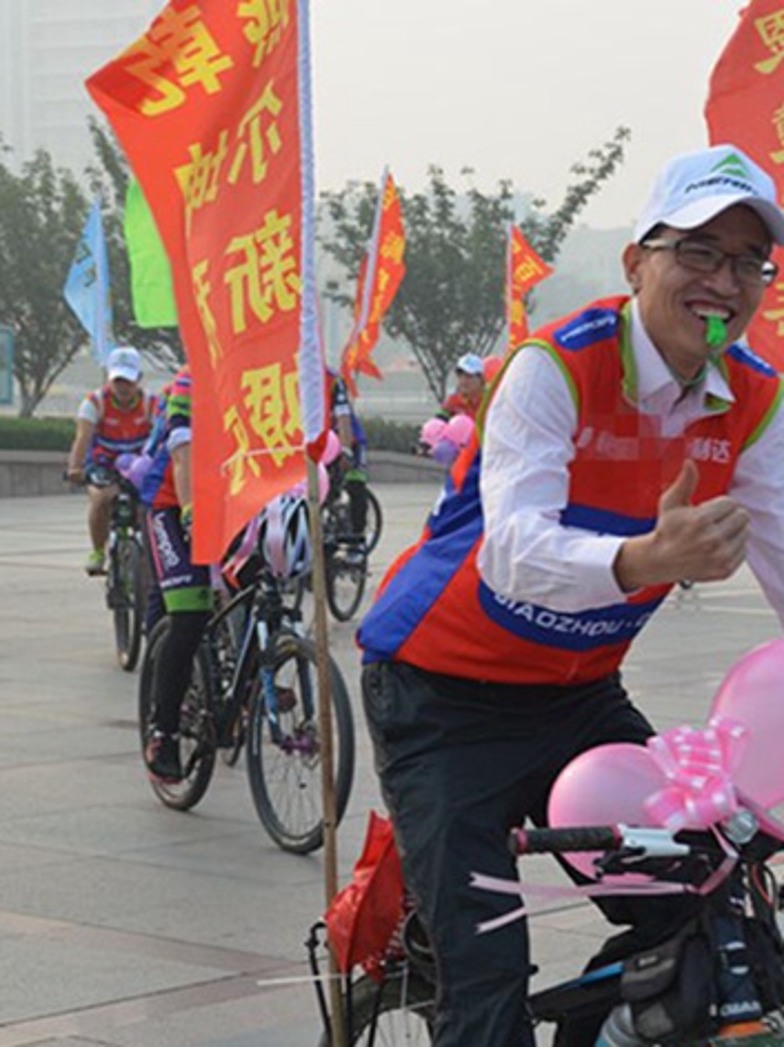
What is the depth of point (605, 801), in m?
3.684
